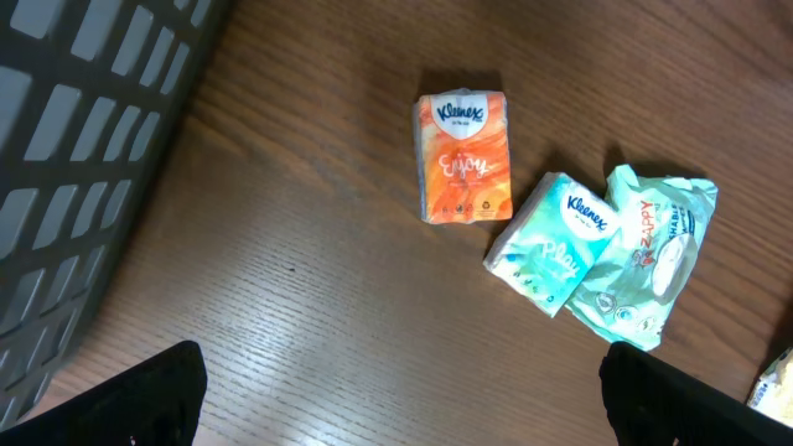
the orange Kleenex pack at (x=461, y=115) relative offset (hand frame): 1.4 in right, 1.1 in up, 6.4 in forward.
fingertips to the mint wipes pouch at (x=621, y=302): 8.1 in.
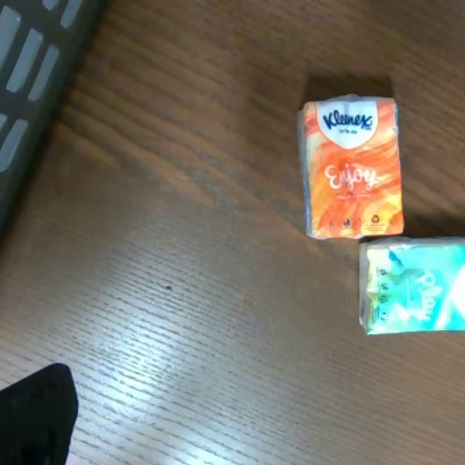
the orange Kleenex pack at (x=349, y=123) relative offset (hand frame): 1.4 in right, 1.1 in up, 6.4 in forward.
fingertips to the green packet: 6.4 in.
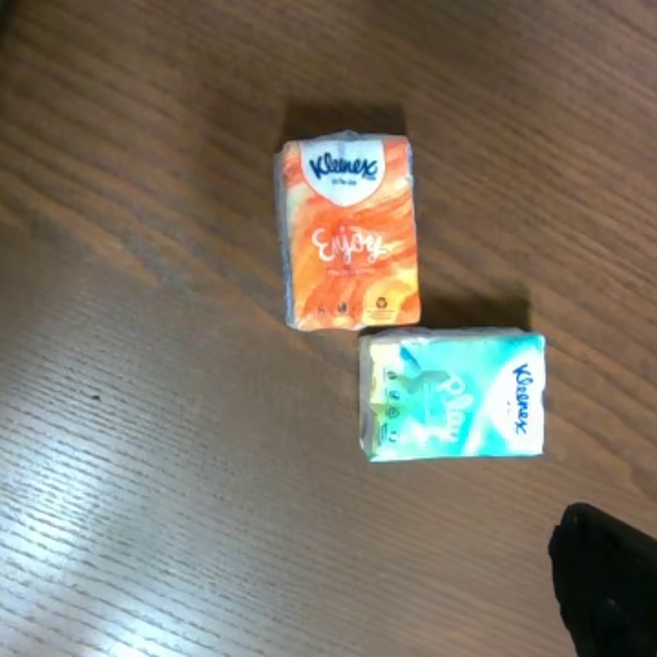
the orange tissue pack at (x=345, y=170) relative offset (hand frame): 1.4 in right, 1.0 in up, 6.4 in forward.
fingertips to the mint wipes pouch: 6.5 in.
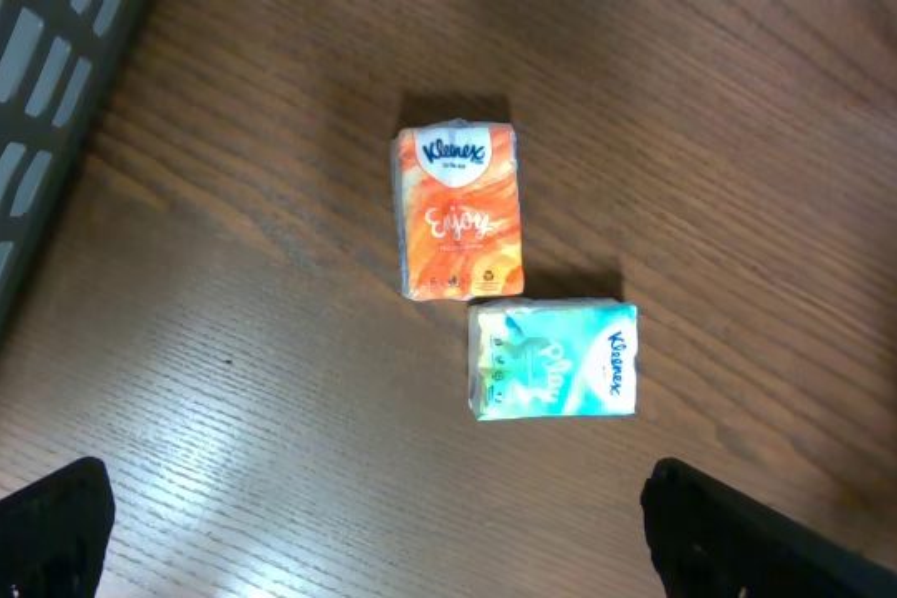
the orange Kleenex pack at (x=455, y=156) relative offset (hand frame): 1.4 in right, 1.0 in up, 6.4 in forward.
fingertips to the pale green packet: 6.4 in.
